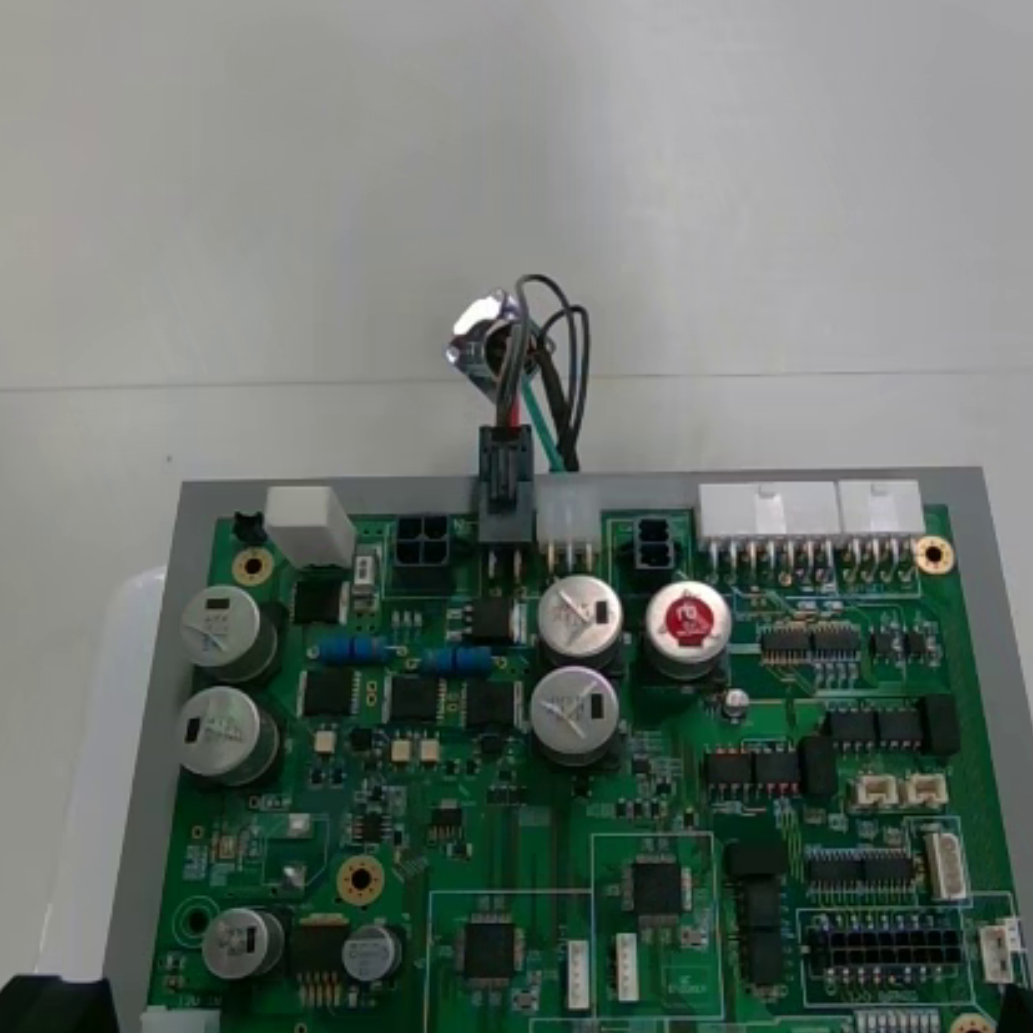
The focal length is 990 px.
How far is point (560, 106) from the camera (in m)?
0.486
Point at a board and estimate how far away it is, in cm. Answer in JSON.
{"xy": [787, 996], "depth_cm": 19.0}
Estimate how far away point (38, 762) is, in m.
0.346
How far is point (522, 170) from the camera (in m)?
0.467
